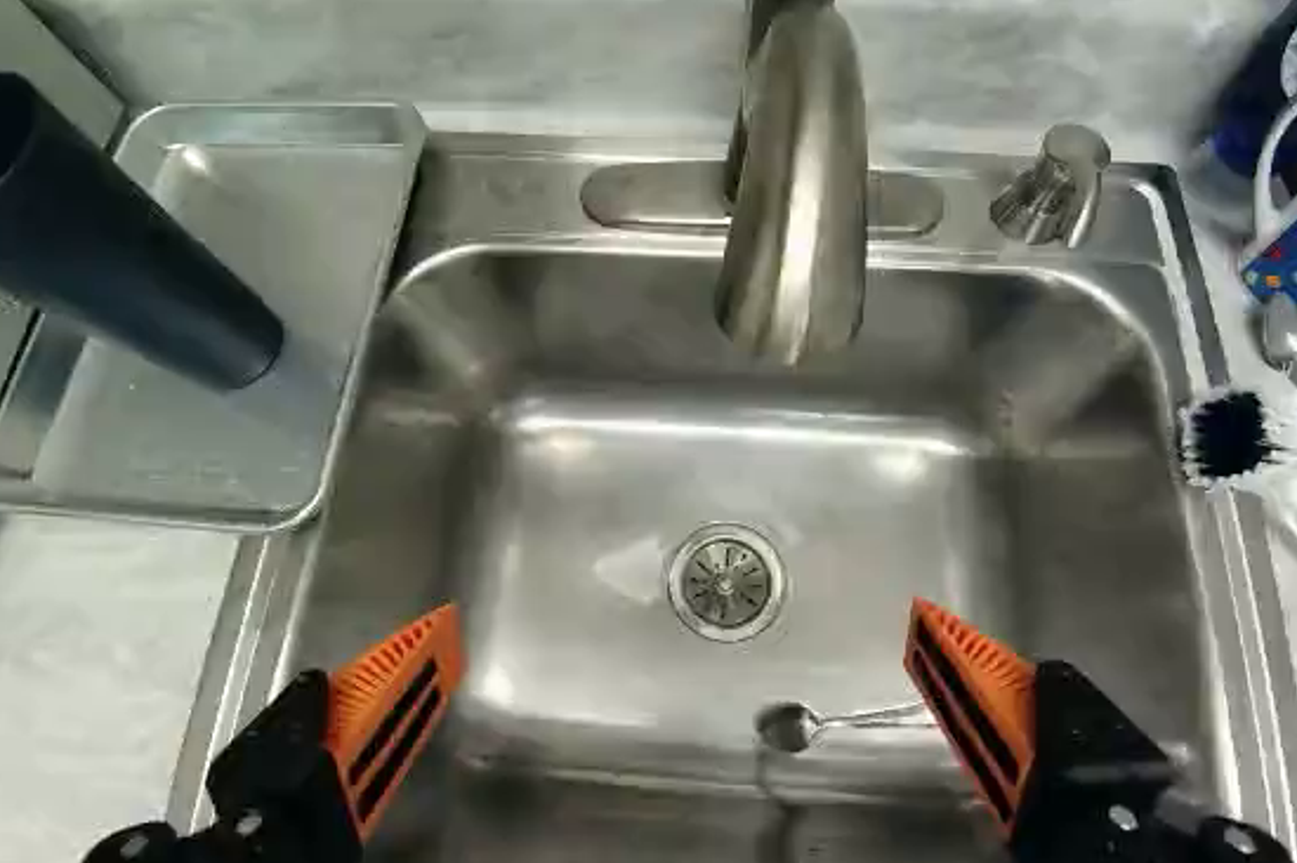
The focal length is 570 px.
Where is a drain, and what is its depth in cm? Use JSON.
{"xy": [722, 571], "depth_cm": 55.0}
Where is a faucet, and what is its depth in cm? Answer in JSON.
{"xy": [791, 288], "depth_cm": 17.9}
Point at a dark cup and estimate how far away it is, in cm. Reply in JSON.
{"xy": [62, 218], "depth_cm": 23.7}
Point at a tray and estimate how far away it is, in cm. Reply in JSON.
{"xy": [293, 192], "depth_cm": 42.0}
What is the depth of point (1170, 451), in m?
0.353
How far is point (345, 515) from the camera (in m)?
0.366
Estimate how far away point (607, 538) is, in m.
0.555
